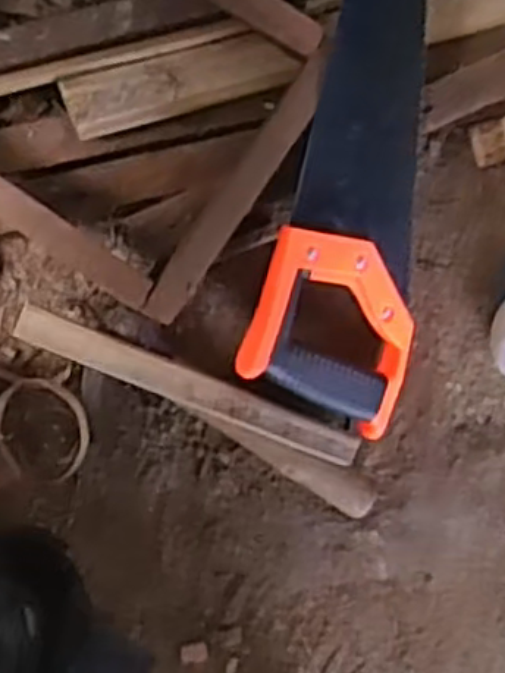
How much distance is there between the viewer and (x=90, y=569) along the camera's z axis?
64.7 cm

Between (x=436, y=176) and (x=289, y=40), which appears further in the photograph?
(x=436, y=176)

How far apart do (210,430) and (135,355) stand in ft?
0.287

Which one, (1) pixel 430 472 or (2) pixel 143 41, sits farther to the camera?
(1) pixel 430 472

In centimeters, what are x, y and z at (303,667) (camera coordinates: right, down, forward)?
(3.5, 23.1, 68.9)

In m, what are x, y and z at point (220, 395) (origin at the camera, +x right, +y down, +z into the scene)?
(-0.021, 0.038, 0.617)

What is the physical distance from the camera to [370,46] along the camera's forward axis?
0.561m

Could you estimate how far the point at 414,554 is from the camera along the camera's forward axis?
0.690m

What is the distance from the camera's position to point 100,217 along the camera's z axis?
60.3 centimetres

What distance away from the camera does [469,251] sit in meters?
0.665

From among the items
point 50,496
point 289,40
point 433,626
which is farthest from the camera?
point 433,626

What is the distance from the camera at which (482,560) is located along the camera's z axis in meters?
0.703

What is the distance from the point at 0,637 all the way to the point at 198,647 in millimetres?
186

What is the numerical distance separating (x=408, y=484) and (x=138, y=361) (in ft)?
0.713

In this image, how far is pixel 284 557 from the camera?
0.675m

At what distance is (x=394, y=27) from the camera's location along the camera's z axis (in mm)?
565

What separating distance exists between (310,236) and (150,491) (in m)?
0.207

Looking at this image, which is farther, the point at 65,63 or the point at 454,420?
the point at 454,420

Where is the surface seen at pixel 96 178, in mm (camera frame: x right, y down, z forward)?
(-100, -101, 593)

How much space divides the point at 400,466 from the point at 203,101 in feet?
0.954

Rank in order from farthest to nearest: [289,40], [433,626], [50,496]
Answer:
[433,626]
[50,496]
[289,40]

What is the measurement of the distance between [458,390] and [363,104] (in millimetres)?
221

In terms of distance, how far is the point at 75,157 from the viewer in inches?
22.74
